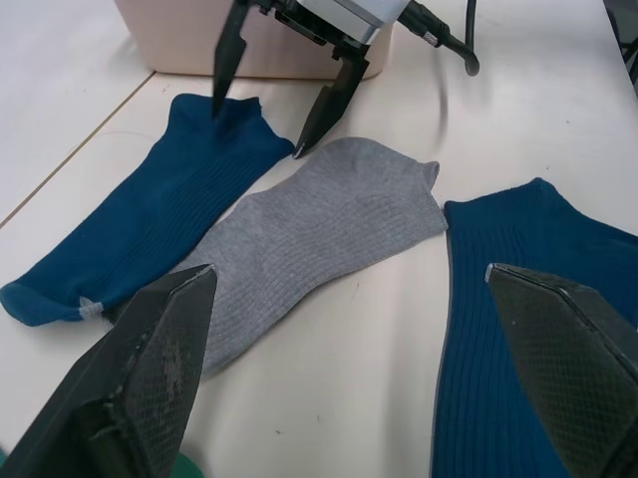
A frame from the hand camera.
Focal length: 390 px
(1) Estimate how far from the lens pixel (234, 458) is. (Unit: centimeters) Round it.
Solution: 16 cm
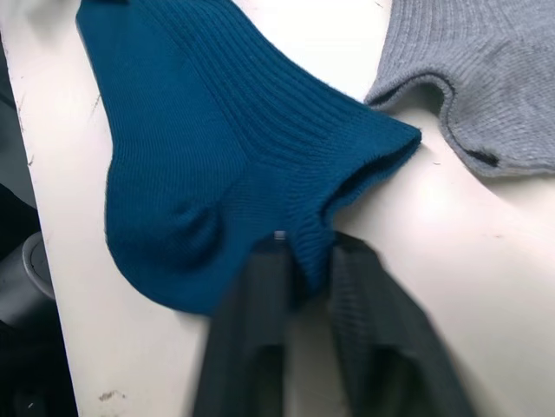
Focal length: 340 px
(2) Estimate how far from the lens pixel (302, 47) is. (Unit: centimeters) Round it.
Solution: 14 cm
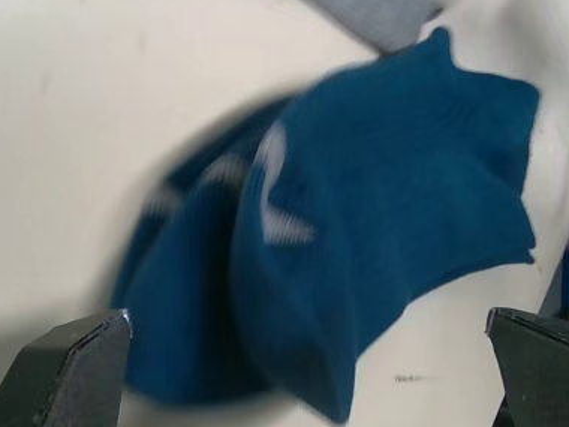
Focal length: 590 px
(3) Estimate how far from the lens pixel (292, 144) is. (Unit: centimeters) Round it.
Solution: 17 cm
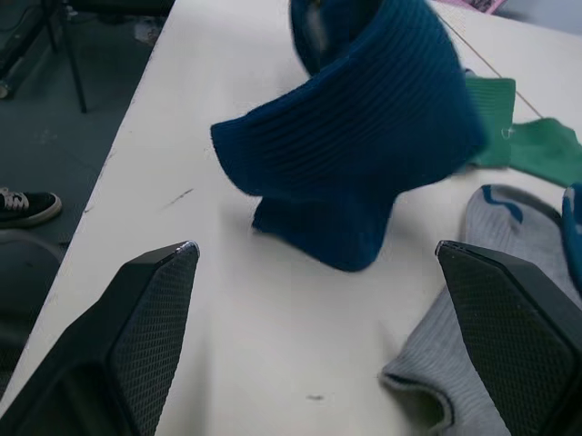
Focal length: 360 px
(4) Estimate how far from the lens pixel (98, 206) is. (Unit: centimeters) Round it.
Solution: 17 cm
